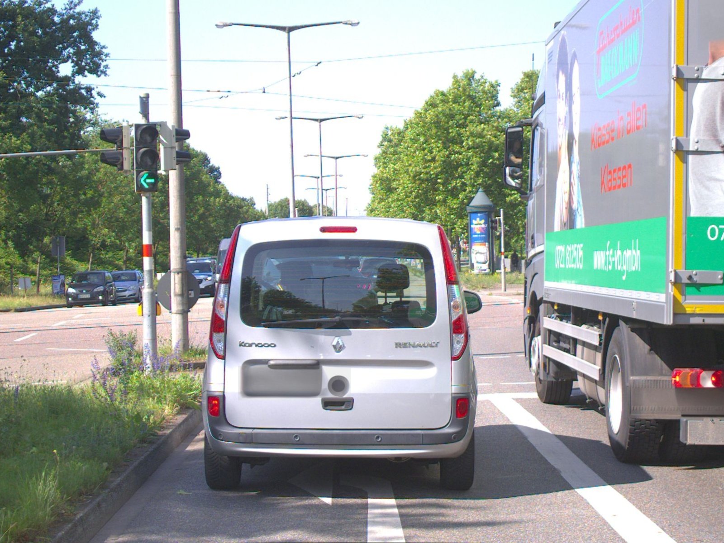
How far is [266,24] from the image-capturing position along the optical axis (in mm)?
57135

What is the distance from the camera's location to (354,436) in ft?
30.4

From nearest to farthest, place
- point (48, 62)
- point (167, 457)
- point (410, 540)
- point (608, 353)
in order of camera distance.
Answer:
point (410, 540)
point (167, 457)
point (608, 353)
point (48, 62)

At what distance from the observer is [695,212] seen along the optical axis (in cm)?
928

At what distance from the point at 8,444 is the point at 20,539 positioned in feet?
9.52

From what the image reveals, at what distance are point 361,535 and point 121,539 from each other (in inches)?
51.9

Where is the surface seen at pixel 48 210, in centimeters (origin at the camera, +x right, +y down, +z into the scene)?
(-1364, -264, 6736)

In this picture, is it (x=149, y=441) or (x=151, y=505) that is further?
(x=149, y=441)

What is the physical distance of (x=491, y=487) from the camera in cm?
1042

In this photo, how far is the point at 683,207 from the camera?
30.3ft

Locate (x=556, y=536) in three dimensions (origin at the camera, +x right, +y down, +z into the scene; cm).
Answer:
(108, 146, 864)

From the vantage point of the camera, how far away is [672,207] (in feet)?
30.6

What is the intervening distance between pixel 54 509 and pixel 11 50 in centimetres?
6286

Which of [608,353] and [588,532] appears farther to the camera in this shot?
[608,353]

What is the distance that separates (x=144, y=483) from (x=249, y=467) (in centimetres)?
76

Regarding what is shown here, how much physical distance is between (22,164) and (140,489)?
57.1m

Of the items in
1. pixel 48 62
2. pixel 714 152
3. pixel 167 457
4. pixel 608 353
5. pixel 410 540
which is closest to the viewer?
pixel 410 540

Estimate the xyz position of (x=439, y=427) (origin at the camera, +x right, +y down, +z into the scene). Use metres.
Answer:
(0.46, 0.93, 9.31)

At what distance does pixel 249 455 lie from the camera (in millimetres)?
9295

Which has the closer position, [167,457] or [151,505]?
[151,505]

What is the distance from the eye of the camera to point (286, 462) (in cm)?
923

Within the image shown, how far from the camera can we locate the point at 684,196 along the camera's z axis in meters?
9.19

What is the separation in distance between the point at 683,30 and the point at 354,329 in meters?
2.65
